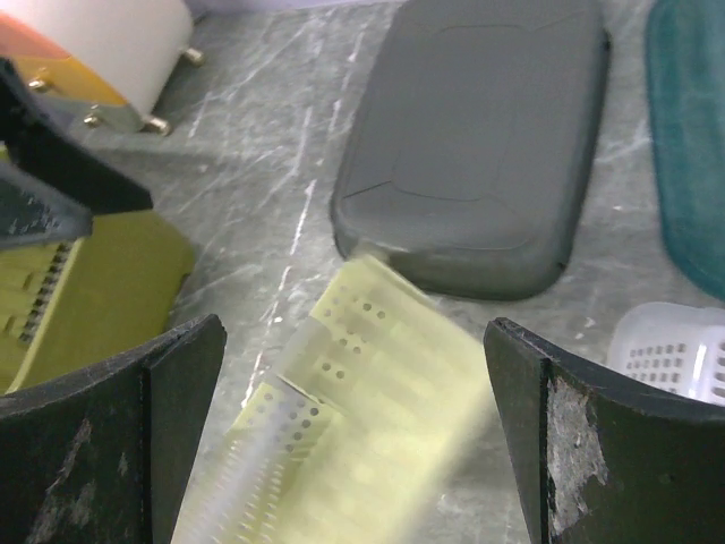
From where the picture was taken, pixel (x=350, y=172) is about 0.459m away.
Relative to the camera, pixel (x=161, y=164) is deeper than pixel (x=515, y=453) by 0.523m.
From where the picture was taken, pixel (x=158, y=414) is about 0.099m away.
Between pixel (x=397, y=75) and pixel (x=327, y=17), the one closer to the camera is pixel (x=397, y=75).
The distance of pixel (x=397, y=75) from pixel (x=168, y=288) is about 0.358m.
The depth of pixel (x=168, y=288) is 0.526m.
